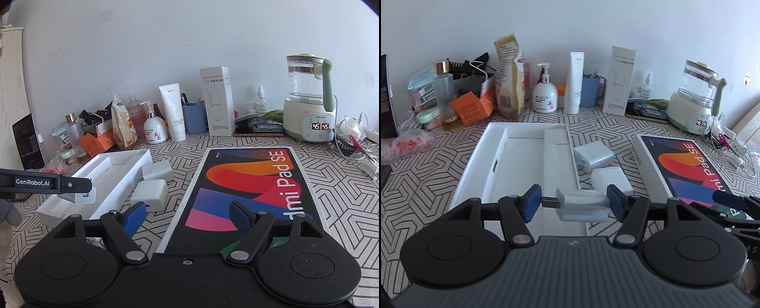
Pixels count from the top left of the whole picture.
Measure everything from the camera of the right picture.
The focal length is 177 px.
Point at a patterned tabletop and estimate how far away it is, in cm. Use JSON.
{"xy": [428, 170], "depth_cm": 26.2}
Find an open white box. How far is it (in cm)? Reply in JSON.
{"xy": [514, 166], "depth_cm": 30.5}
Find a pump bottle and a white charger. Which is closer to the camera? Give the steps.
Pump bottle: pixel (545, 95), depth ≈ 48.0 cm
White charger: pixel (582, 205), depth ≈ 13.0 cm
Comparison: 13.0 < 48.0
Answer: white charger
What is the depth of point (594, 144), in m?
0.344
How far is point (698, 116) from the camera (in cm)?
45.1
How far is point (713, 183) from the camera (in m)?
0.250
